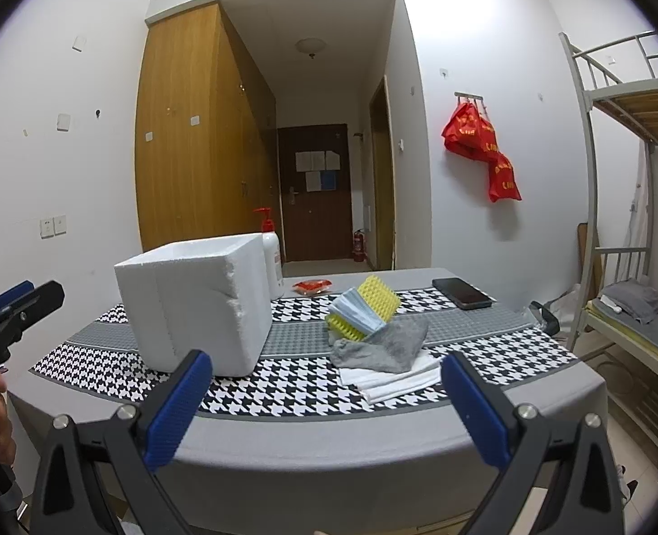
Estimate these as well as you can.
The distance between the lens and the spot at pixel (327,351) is 0.385 metres.
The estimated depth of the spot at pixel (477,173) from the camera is 1.393 metres.
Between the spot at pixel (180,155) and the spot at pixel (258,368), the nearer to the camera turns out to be the spot at pixel (258,368).
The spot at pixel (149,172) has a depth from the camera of 1.459 metres.
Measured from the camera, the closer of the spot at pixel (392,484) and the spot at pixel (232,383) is the spot at pixel (392,484).
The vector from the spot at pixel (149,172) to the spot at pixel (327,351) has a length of 1.756 metres.
